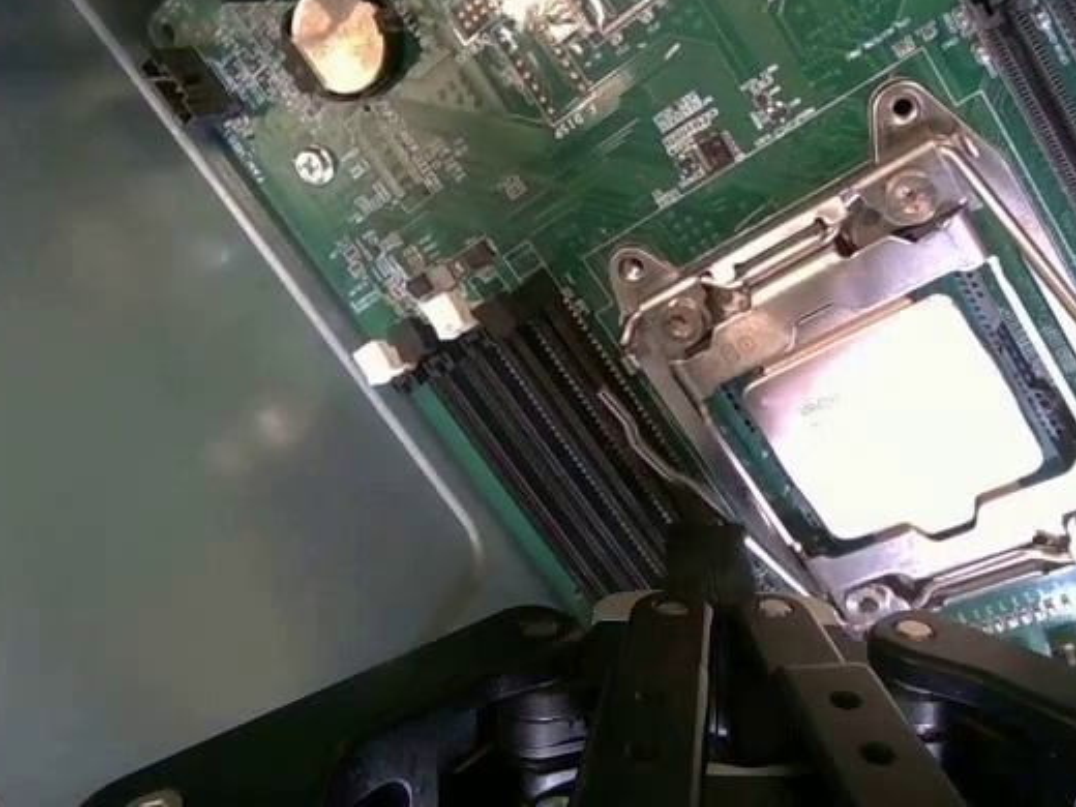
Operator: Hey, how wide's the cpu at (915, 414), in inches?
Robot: 1.7 inches.
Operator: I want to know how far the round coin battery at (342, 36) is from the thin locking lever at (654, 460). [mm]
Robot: 102 millimetres.
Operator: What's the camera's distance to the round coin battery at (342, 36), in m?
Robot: 0.150 metres.
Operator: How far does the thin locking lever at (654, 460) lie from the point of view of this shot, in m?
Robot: 0.169 metres.
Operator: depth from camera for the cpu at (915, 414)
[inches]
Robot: 5.6 inches.
